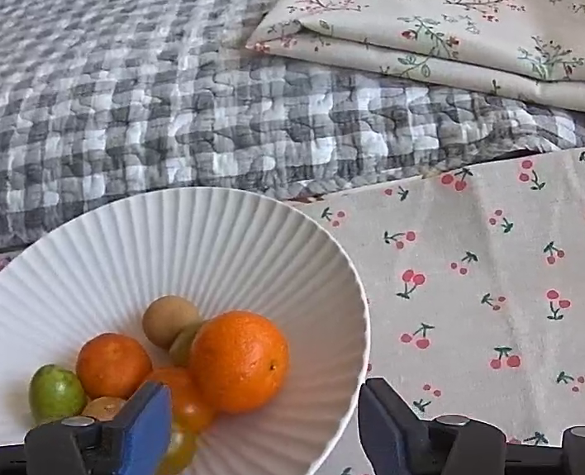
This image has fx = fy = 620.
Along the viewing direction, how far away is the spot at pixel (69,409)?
The range from the camera to the spot at pixel (69,409) is 263 mm.

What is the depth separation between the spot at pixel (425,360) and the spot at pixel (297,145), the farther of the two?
The front-to-back separation from the spot at pixel (425,360) back to the spot at pixel (297,145) is 92 mm.

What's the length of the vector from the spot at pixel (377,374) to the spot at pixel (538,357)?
A straight line from the spot at pixel (377,374) to the spot at pixel (538,357) would be 78 mm long.

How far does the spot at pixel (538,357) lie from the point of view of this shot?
Seen from the camera, the spot at pixel (538,357) lies at a depth of 271 mm.

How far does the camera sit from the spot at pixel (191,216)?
Along the camera's viewing axis, the spot at pixel (191,216) is 345 mm out.

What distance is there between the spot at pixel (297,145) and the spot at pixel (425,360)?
distance from the spot at pixel (297,145) to the spot at pixel (425,360) is roughly 159 mm

